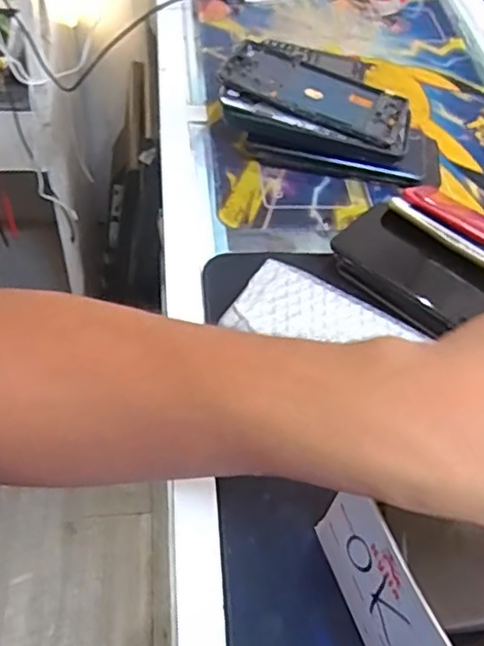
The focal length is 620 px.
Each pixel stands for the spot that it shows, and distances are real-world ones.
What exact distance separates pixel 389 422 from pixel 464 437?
0.02 metres

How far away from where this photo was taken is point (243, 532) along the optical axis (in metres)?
0.35

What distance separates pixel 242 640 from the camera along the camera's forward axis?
313 mm

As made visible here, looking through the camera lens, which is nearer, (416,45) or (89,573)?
(416,45)

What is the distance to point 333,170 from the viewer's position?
1.746 feet

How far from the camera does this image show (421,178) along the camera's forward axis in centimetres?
52.8

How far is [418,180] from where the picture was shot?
528 mm

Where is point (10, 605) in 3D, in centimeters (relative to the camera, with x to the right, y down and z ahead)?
(-47.7, 58.1, 126.4)

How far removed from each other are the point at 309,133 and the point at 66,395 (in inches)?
14.03

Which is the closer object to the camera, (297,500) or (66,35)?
(297,500)

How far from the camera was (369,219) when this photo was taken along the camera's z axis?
48.0cm

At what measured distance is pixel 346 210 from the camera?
51.5 cm

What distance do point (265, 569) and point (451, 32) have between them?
0.66 metres

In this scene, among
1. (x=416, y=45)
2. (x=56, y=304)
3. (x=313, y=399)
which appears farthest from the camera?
(x=416, y=45)

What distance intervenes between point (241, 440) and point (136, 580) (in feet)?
4.03

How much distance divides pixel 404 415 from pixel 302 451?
0.04 m

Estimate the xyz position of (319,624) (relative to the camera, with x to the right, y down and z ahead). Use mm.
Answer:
(41, 160, 323)

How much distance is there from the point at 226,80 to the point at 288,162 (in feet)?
0.28

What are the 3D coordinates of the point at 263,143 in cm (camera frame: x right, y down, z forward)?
(1.8, -15.4, 53.7)

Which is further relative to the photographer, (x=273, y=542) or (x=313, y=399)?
(x=273, y=542)

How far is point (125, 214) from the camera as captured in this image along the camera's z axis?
4.148 feet

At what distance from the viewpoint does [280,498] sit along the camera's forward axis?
361 mm

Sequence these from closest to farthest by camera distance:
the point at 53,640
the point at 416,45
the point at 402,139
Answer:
the point at 402,139 → the point at 416,45 → the point at 53,640
